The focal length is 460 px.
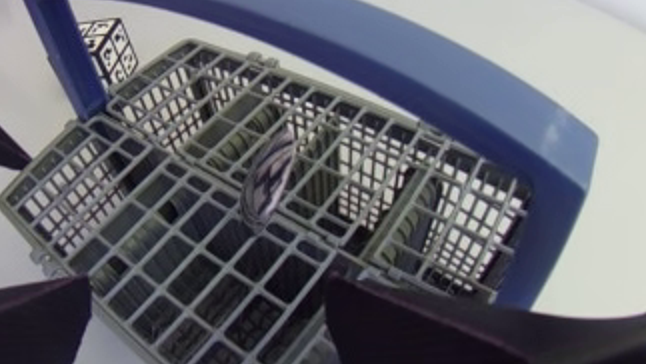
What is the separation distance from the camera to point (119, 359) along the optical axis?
25.1 centimetres

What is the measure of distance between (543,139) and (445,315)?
0.114 feet

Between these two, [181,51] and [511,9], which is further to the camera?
[511,9]

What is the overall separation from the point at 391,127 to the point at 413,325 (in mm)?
137

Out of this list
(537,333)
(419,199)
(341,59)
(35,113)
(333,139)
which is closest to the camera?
(537,333)

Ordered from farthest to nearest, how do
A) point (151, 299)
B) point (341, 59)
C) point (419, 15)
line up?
1. point (419, 15)
2. point (151, 299)
3. point (341, 59)

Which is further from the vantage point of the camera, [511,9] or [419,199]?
[511,9]

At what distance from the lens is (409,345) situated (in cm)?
7.6

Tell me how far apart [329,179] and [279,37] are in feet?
0.355

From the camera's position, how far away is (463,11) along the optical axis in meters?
0.475

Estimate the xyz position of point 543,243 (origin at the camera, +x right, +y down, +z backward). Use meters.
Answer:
(0.046, 0.012, -0.086)

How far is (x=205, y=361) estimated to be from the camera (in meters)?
0.142

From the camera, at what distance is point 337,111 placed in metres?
0.212

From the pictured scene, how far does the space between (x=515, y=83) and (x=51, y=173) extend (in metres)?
0.203

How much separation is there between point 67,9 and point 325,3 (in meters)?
0.137

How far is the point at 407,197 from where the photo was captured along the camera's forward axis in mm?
179

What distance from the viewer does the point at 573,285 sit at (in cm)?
27.5

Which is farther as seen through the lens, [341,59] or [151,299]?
[151,299]

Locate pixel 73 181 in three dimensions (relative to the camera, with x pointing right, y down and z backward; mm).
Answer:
(-114, 0, -187)

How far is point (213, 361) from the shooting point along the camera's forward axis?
0.465 ft

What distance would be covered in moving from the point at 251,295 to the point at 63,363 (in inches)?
3.07

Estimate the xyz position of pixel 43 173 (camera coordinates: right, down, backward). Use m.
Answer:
(-0.138, -0.004, -0.195)

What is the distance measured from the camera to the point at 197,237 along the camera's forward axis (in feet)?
0.581
